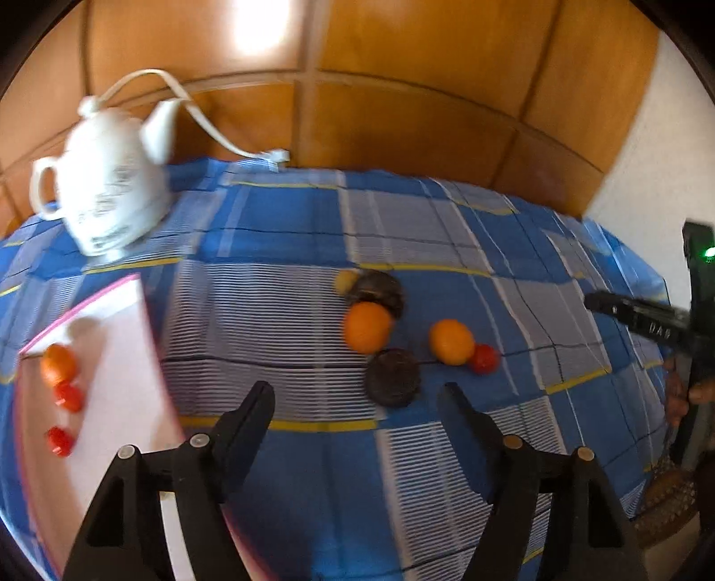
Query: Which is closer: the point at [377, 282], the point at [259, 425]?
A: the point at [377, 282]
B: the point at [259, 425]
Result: B
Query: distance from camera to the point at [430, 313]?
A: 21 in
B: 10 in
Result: B
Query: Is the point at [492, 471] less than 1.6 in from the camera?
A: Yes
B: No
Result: B
